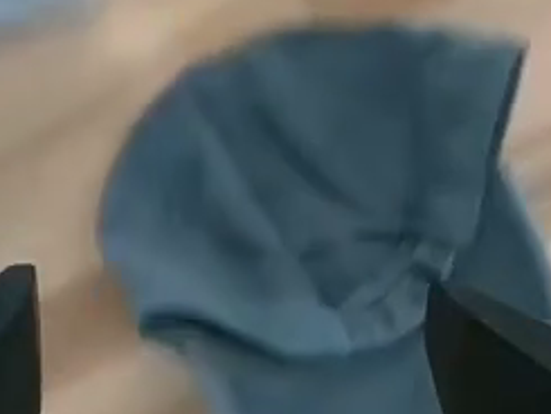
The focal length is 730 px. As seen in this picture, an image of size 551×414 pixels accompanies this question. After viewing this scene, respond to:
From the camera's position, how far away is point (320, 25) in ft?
1.194

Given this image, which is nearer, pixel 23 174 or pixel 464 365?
pixel 464 365

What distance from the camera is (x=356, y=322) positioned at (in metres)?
0.353

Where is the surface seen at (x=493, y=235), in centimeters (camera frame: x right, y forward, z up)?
(10.3, 35.6, -1.3)

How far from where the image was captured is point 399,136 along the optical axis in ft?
1.141

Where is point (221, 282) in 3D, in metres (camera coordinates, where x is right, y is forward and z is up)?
(-0.024, 0.320, -0.033)

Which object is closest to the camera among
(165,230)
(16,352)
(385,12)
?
(16,352)

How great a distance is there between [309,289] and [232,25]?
0.136 m

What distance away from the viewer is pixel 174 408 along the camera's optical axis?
35.6 centimetres

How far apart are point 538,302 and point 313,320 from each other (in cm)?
10.8

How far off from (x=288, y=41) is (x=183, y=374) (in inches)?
6.69

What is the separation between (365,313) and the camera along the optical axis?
14.01 inches

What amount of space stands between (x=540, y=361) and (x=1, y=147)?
315 millimetres

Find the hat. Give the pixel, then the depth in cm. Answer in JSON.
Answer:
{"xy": [336, 266], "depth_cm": 35.5}

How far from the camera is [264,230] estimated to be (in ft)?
1.127

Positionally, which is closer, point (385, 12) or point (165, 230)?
point (165, 230)

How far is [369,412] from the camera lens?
0.340 metres

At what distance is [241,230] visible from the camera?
1.107 ft
